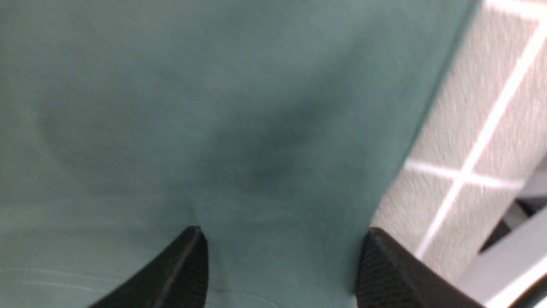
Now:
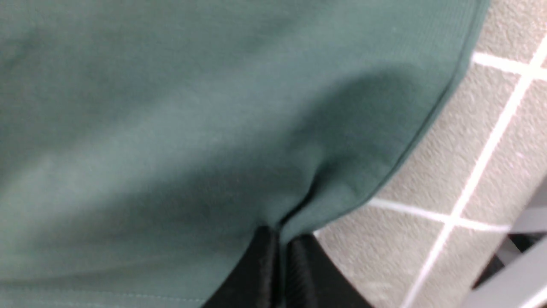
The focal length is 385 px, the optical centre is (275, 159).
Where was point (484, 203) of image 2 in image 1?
[497, 158]
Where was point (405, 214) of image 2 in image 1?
[412, 170]
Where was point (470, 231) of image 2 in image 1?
[481, 188]
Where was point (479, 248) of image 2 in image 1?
[490, 206]
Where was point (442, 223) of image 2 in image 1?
[451, 180]
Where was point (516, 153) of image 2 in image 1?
[532, 106]
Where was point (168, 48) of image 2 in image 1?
out of view
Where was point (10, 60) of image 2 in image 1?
out of view
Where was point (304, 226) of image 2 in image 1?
moved
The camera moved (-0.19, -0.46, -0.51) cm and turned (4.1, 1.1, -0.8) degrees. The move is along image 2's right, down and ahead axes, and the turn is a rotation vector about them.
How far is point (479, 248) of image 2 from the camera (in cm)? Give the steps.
Same point in image 1: (490, 206)
Lens distortion: small
Corrected for the turn = (490, 206) rotated by (-4.1, -1.1, 0.8) degrees = (482, 237)
Shift in y = 237 − 248 = -11 px
Pixels from centre = 237 − 159 = 78 px
Depth = (focal length × move down − pixels from centre × move ahead) / shift = (385 × (-0.46) − 78 × (-0.51)) / (-11) = (-177.1 − (-39.78)) / (-11) = -137.32 / (-11) = 12.5 cm
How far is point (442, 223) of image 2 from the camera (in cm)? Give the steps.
Same point in image 1: (451, 180)
Lens distortion: small
Corrected for the turn = (451, 180) rotated by (-4.1, -1.1, 0.8) degrees = (443, 210)
Shift in y = 210 − 223 = -13 px
Pixels from centre = 210 − 159 = 51 px
Depth = (focal length × move down − pixels from centre × move ahead) / shift = (385 × (-0.46) − 51 × (-0.51)) / (-13) = (-177.1 − (-26.01)) / (-13) = -151.09 / (-13) = 11.6 cm
